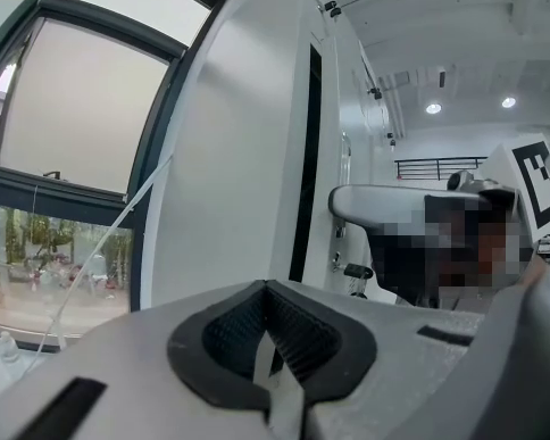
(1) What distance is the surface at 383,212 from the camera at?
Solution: 10 cm
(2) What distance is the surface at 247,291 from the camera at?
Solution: 10 cm
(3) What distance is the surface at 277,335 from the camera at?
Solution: 10 cm
